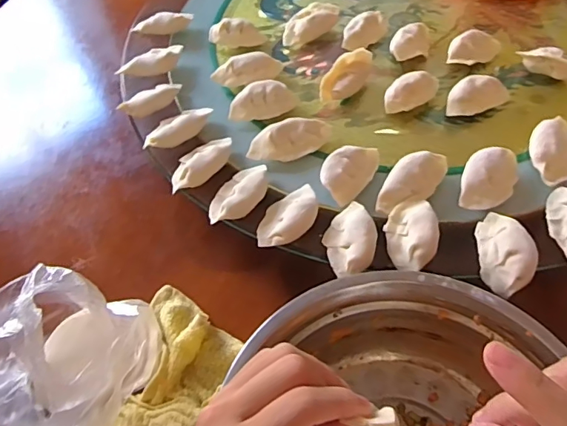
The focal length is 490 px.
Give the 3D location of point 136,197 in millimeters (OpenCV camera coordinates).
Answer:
(-151, -16, 501)

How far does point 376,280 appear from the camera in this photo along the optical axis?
14.02 inches

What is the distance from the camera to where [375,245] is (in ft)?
1.260

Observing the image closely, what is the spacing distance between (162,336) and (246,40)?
0.350 meters

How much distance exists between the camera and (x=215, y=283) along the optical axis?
44.1cm

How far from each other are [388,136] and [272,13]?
253mm

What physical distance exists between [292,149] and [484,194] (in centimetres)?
17.4

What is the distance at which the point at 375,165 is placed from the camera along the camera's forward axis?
1.457 ft

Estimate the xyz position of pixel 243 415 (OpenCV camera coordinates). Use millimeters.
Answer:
(-18, 89, 213)

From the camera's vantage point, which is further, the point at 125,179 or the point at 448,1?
the point at 448,1

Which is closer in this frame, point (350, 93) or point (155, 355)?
point (155, 355)

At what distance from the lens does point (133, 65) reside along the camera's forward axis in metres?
0.533

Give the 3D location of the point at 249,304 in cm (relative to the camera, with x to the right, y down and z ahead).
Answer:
(-3.0, 8.1, 43.3)

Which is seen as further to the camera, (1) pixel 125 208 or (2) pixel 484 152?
(1) pixel 125 208

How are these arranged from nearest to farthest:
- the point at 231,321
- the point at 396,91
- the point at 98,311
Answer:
the point at 98,311 → the point at 231,321 → the point at 396,91

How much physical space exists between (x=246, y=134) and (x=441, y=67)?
22.8cm

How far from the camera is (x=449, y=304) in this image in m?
0.354

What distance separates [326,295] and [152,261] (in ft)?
0.602

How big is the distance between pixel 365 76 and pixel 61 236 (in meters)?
0.347

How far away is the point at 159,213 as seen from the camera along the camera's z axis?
48.4cm

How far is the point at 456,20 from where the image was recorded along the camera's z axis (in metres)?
0.574

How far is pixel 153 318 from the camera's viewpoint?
411 millimetres

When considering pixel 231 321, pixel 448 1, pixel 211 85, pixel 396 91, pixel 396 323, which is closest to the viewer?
pixel 396 323
